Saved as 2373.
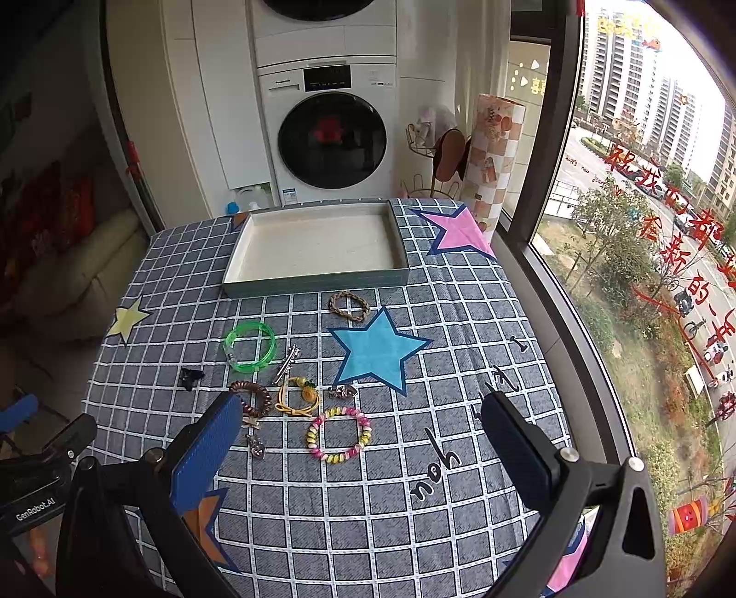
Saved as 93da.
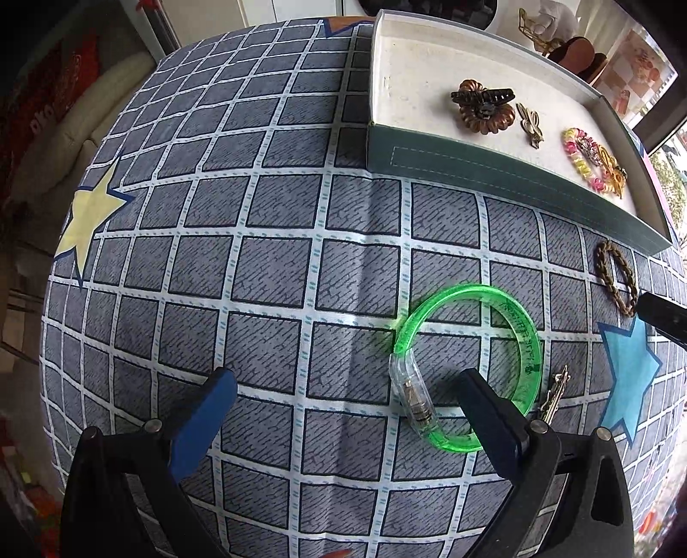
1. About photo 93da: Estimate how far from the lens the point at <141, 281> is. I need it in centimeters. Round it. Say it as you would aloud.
thirteen centimetres
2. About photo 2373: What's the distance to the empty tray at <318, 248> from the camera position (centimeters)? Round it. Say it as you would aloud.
forty-nine centimetres
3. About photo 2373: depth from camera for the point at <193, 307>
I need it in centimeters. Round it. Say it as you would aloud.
forty-two centimetres
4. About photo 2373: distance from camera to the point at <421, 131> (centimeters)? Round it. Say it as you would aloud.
one hundred four centimetres
